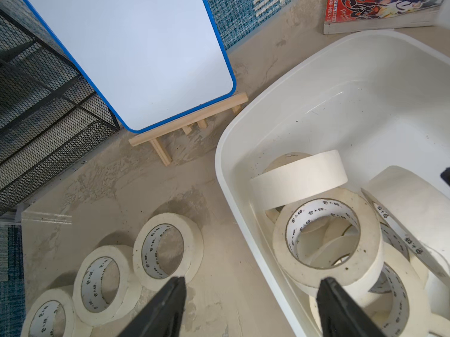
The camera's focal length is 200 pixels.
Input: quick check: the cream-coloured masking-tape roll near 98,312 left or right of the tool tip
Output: Should be left.
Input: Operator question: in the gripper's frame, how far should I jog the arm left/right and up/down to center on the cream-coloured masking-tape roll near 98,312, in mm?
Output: Shift 255 millimetres left and 252 millimetres down.
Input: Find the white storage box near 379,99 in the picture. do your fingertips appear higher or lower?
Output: In the picture, the fingertips appear lower than the white storage box near 379,99.
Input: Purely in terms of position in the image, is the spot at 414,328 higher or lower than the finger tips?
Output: The spot at 414,328 is lower in the image.
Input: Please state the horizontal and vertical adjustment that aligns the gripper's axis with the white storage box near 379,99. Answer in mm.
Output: It's 213 millimetres right and 39 millimetres up.
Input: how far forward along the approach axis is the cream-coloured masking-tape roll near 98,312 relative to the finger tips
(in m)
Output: Approximately 0.14 metres.
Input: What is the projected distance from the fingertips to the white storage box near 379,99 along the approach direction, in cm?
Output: About 29 centimetres along the axis.
